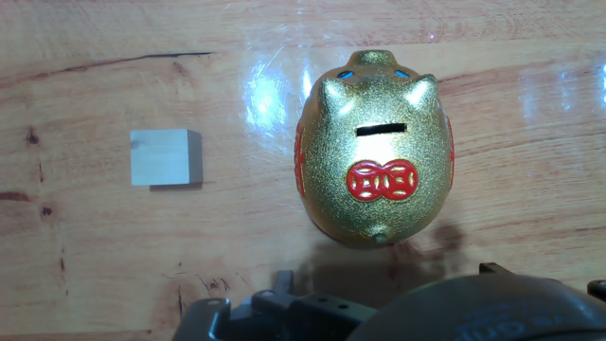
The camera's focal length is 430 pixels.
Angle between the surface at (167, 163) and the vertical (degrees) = 88
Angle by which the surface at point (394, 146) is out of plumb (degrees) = 78
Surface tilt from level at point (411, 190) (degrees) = 26
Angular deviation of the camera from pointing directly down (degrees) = 2
